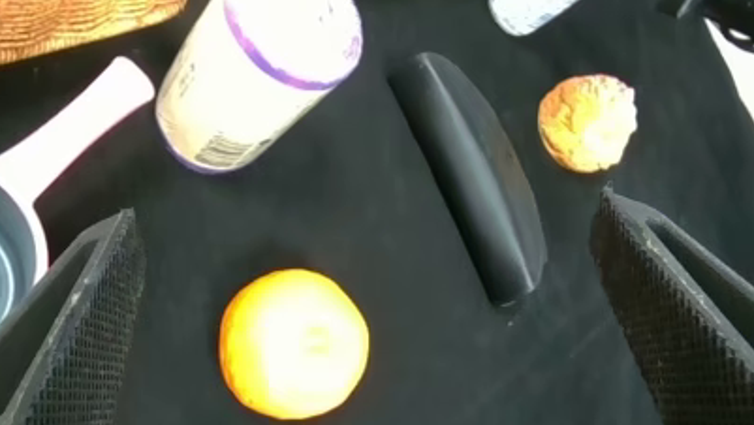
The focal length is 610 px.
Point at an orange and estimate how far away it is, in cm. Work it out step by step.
Location: (292, 343)
Endpoints: (294, 269), (294, 420)
Apparent size = 420 − 269 = 151 px
Actual size ≈ 7.2 cm
Depth = focal length × actual size ÷ apparent size = 610 × 7.2 ÷ 151 = 29.1 cm
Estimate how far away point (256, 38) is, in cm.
24.3
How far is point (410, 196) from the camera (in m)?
0.399
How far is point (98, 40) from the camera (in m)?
0.324
